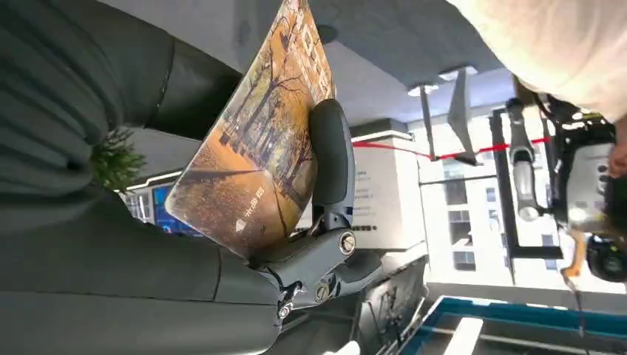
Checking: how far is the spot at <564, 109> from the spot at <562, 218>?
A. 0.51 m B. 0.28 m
A
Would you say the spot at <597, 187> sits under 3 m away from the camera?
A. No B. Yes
B
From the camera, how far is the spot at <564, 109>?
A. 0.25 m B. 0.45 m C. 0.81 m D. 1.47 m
D
